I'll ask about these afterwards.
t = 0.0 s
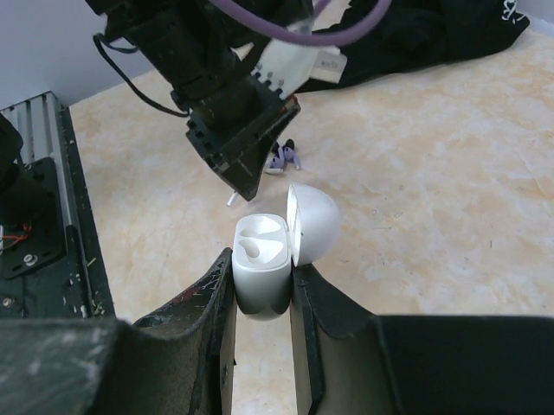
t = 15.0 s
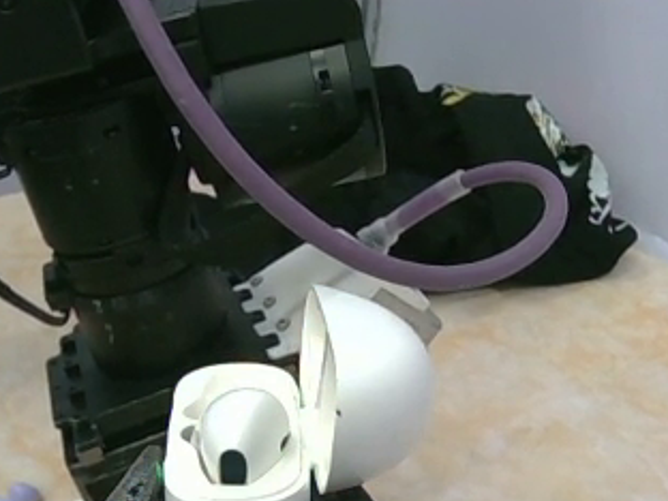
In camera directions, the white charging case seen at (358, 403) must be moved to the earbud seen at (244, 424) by 1.5 cm left, 0.3 cm down and 0.6 cm forward.
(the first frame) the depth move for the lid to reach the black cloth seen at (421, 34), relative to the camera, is farther
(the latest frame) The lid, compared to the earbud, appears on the right side in the image.
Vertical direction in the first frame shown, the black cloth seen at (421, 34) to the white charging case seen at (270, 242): down.
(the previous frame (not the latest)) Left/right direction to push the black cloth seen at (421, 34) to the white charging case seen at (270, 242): left.
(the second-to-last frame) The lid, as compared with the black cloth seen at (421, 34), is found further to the left in the image.
